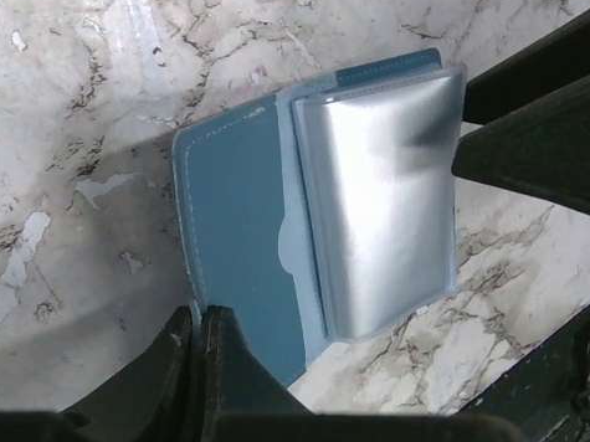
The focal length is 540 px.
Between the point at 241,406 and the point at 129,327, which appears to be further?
the point at 129,327

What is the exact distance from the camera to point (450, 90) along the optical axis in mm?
200

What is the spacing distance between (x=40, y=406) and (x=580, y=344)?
335 millimetres

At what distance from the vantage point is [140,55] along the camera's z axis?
0.157 metres

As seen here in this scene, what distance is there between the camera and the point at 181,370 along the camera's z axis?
0.317 feet

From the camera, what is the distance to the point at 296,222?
184 millimetres

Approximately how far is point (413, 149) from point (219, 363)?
127 mm

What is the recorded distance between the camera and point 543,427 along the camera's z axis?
13.97 inches

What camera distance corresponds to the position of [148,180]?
6.45 inches

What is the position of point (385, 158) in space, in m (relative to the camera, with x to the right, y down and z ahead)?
(0.031, -0.021, 0.194)

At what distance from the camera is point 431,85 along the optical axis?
0.645 feet

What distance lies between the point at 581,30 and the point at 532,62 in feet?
0.053

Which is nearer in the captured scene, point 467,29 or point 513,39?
point 467,29

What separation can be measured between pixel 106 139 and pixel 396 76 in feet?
0.362

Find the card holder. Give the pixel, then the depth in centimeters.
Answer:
(242, 232), 15.7 centimeters

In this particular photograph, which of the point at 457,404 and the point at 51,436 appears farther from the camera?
the point at 457,404

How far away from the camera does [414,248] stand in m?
0.213

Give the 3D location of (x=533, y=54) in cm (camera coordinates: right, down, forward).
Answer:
(7.9, -5.6, 19.5)
